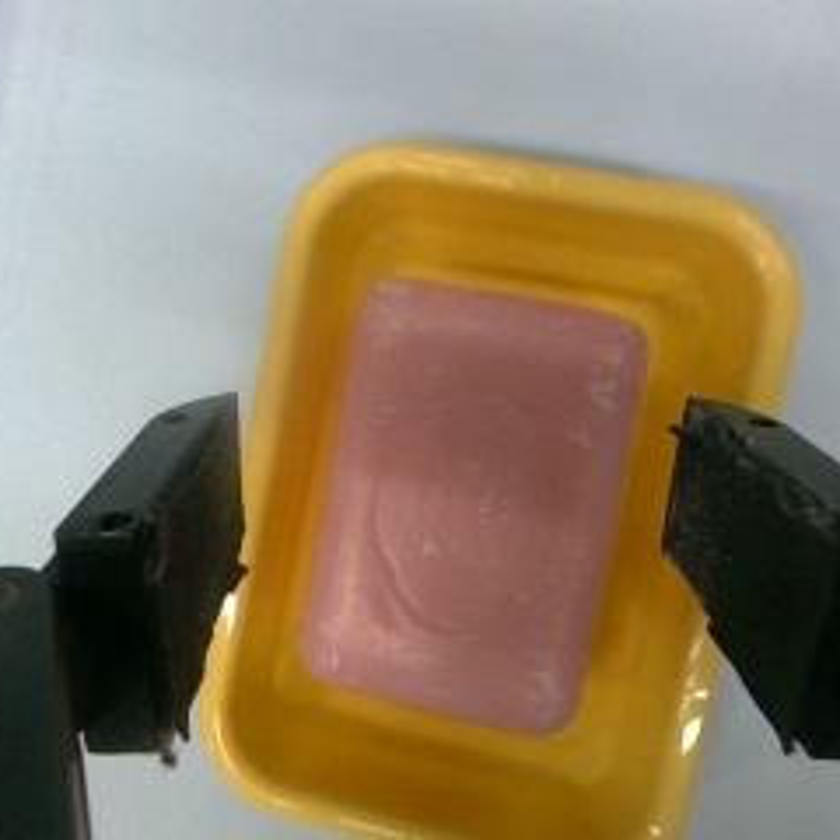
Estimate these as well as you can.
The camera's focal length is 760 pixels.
[request] Could you tell me whether the pink soap bar at [498, 376] would fit into a gap 3 in wide?
[reply] Yes.
[request] real length of the pink soap bar at [498, 376]?
[reply] About 3.0 in.
